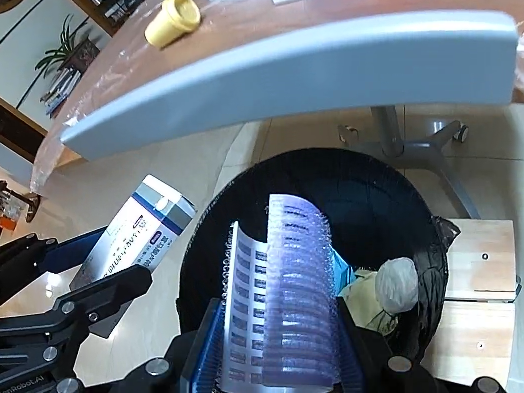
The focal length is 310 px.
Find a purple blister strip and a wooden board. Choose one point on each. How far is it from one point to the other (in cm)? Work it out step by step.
Purple blister strip: pixel (293, 292), depth ≈ 11.0 cm
Wooden board: pixel (480, 273), depth ≈ 36.6 cm
Offset across the image ≈ 28.5 cm
Depth offset = 36.6 - 11.0 = 25.6 cm
Distance = √(offset across the image² + depth offset²) = √(28.5² + 25.6²) = 38.3 cm
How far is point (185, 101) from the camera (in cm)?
13.8
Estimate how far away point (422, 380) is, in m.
0.067
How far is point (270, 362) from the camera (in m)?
0.096
